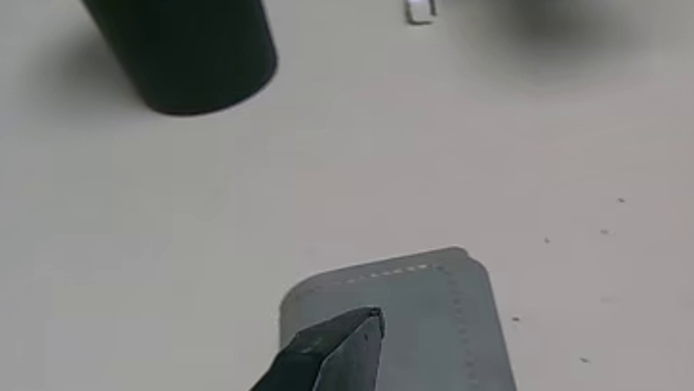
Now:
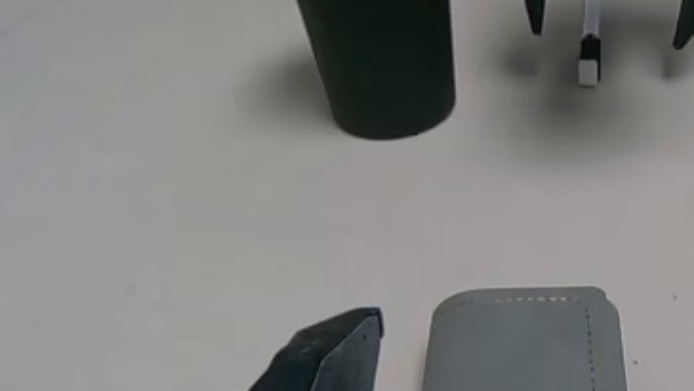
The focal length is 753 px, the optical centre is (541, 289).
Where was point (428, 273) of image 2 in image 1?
[273, 258]
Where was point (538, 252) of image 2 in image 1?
[392, 215]
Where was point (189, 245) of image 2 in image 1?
out of view
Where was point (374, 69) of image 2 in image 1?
[171, 35]
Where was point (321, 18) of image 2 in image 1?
out of view
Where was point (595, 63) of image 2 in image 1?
out of view
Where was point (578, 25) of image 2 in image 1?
out of view
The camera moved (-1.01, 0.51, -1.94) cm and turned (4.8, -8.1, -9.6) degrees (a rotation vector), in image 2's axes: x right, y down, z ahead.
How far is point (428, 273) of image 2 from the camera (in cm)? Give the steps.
Same point in image 1: (273, 258)
Lens distortion: small
With the camera's turn undone = (273, 258) rotated by (-4.8, 8.1, 9.6) degrees = (391, 287)
Shift in x = 391 - 428 = -37 px
Pixels from centre = 391 - 541 = -150 px
Depth = (focal length * move right - pixels from centre * move ahead) / shift = (753 * (-1.01) - (-150) * (-1.94)) / (-37) = (-760.53 - 291) / (-37) = -1051.53 / (-37) = 28.4 cm
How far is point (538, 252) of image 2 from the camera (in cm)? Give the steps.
Same point in image 1: (392, 215)
Lens distortion: small
With the camera's turn undone = (392, 215) rotated by (-4.8, 8.1, 9.6) degrees = (509, 264)
Shift in x = 509 - 538 = -29 px
Pixels from centre = 509 - 541 = -32 px
Depth = (focal length * move right - pixels from centre * move ahead) / shift = (753 * (-1.01) - (-32) * (-1.94)) / (-29) = (-760.53 - 62.08) / (-29) = -822.61 / (-29) = 28.4 cm
